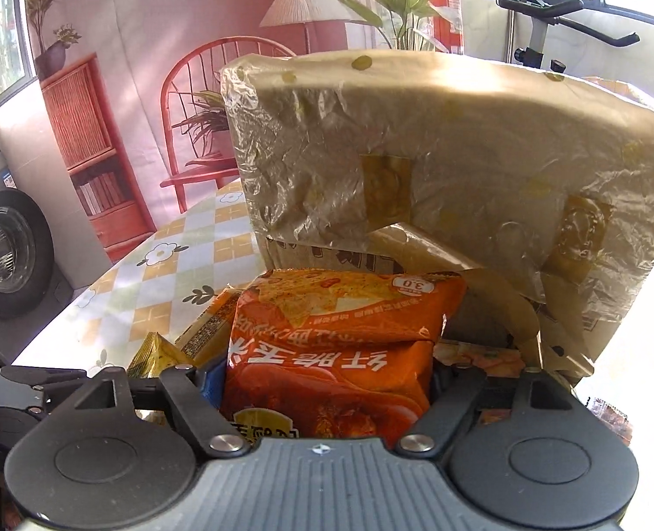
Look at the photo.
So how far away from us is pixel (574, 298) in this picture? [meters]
roughly 0.144 m
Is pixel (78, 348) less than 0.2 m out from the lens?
no
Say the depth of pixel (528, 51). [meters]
roughly 0.745 m
